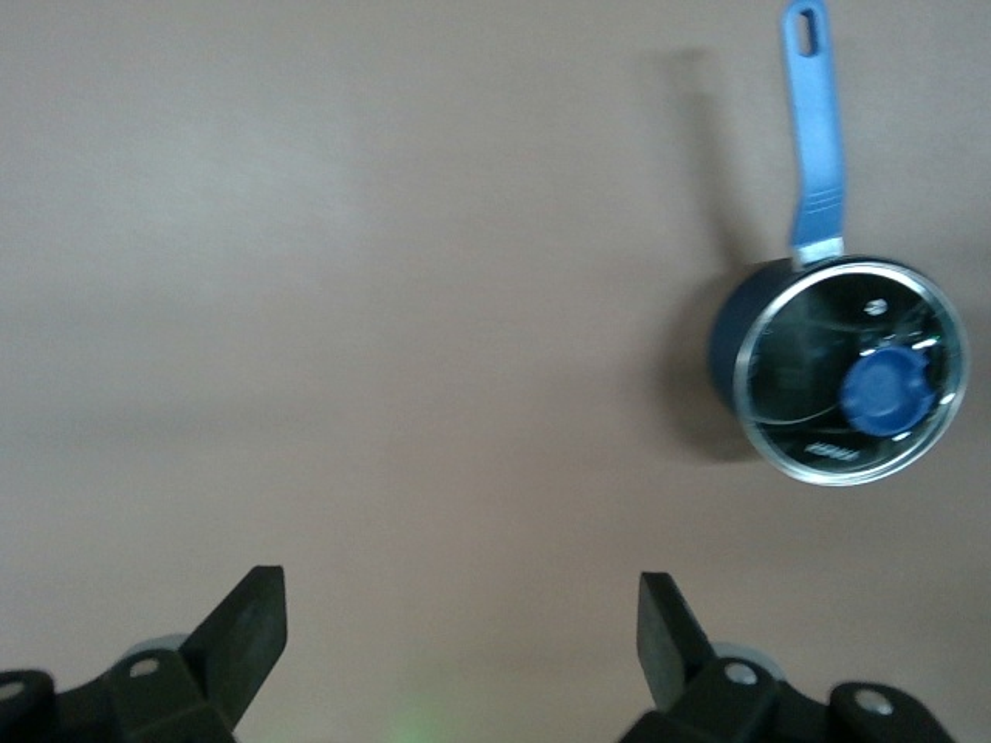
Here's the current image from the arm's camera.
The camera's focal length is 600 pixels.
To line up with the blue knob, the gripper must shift right.
